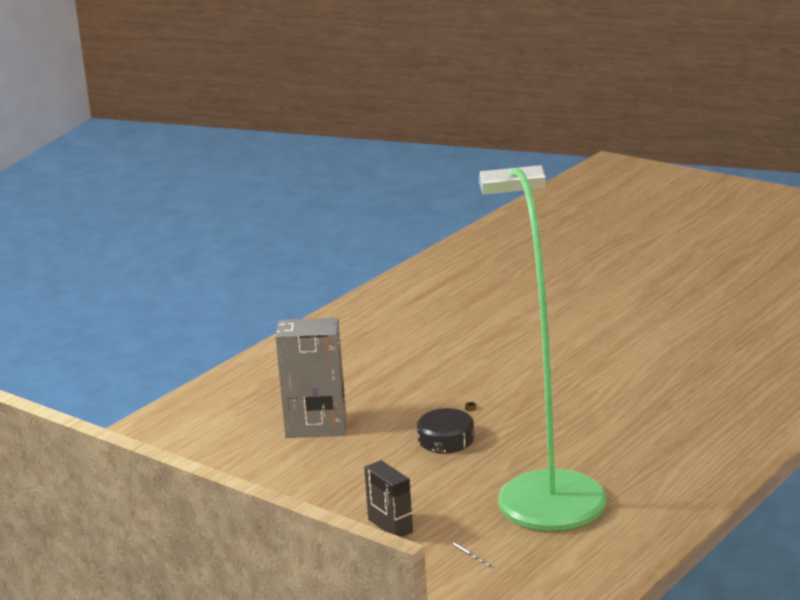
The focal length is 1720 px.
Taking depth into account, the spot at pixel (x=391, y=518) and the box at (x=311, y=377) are 33 centimeters apart.
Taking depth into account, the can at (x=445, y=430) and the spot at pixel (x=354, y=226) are 268 centimeters apart.
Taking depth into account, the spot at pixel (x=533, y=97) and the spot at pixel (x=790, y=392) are 306 centimeters apart.
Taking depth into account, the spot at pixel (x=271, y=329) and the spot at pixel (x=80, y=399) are 57 centimeters apart.
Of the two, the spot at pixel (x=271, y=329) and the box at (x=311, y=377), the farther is the spot at pixel (x=271, y=329).
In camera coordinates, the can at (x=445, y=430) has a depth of 254 centimeters.
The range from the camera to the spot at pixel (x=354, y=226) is 518 centimeters.
